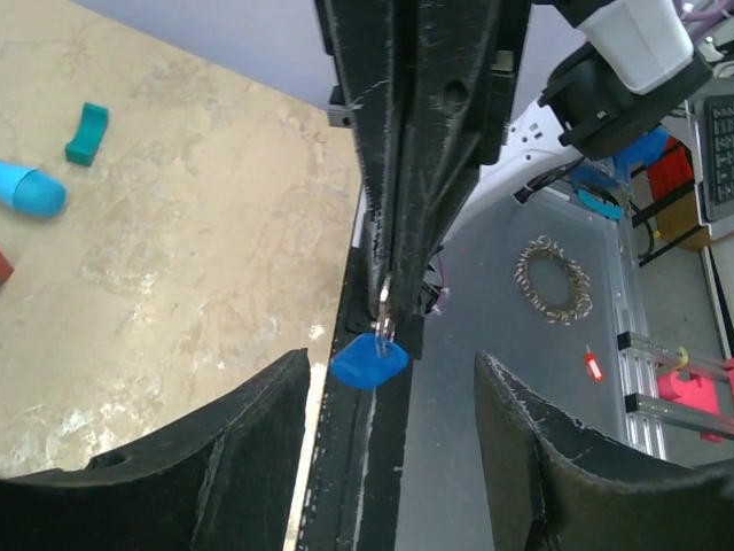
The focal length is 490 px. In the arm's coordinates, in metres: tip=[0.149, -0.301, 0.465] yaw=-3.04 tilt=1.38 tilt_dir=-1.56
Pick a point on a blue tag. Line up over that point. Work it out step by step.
Blue tag: pixel (374, 366)
Where the gripper would land: (360, 385)
Gap right in the picture ≈ 0.005 m
Gap up in the picture ≈ 0.008 m
Picture right, in the arm's axes = (cos(yaw), sin(yaw)) = (cos(-3.04), sin(-3.04)) = (-0.995, -0.101)
Picture up, in the arm's axes = (-sin(yaw), cos(yaw)) = (0.101, -0.995)
Move = gap right * picture right + gap up * picture up = 0.005 * (-0.995, -0.101) + 0.008 * (0.101, -0.995) = (-0.004, -0.008) m
Target = tip + move = (0.149, -0.301) + (-0.004, -0.008) = (0.145, -0.309) m
Distance to move = sqrt((-0.004)^2 + (-0.008)^2) = 0.009 m
Lined up before moving (within 0.02 m)? 0.009 < 0.02, so yes
